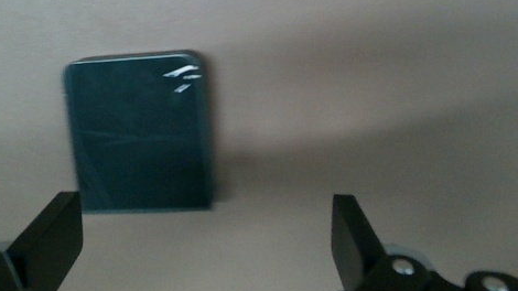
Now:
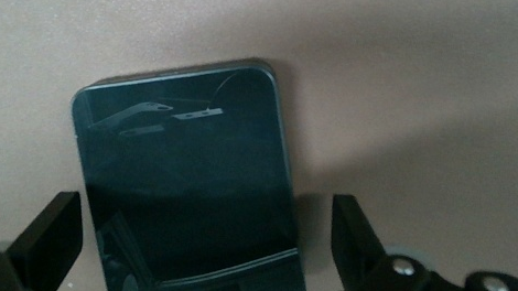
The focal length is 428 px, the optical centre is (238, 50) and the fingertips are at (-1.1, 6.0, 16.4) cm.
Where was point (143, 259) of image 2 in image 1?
[107, 190]
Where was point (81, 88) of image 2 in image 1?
[68, 63]
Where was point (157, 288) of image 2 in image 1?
[112, 207]
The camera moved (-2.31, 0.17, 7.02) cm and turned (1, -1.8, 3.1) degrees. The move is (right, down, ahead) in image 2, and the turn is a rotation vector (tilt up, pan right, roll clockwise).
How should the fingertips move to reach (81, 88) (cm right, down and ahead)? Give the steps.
Same point in image 1: (68, 63)
Lens distortion: small
With the camera's turn undone = (68, 63) rotated by (-1, 1.8, -3.1) degrees = (84, 79)
Disparity in y = 79 - 88 = -9 px, too small to triangulate
Depth by eye ≈ 15.2 cm
Right of the camera = (x - centre x) * depth / focal length = (81 - 238) * 15.2 / 428 = -5.6 cm
Down from the camera = (y - centre y) * depth / focal length = (88 - 50) * 15.2 / 428 = 1.3 cm
From the fingertips = (right, down, depth) - fingertips = (-5.6, 1.3, 15.2) - (-1.1, 6.0, 16.4) = (-4.5, -4.7, -1.2) cm
Between the fingers? no
